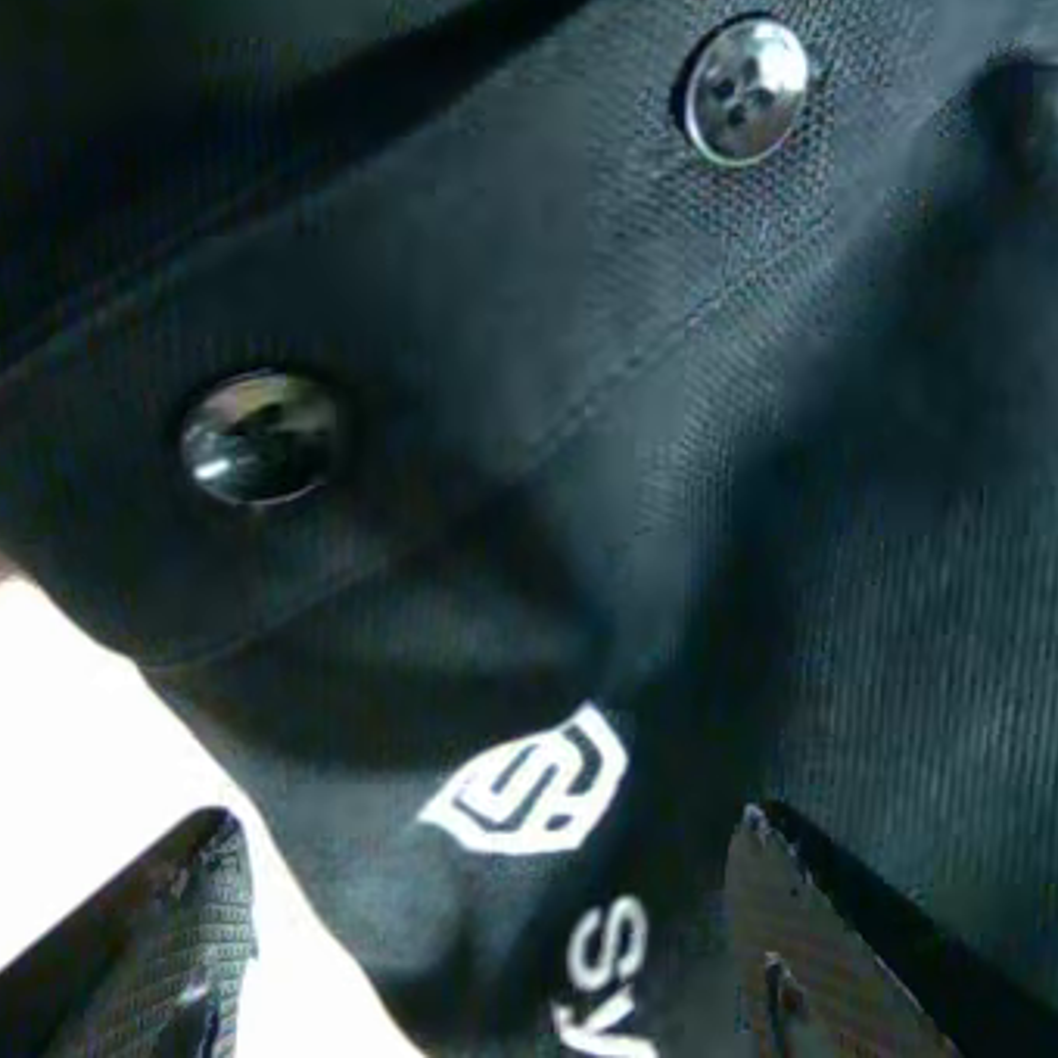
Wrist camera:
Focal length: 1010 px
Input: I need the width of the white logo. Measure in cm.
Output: 2.0
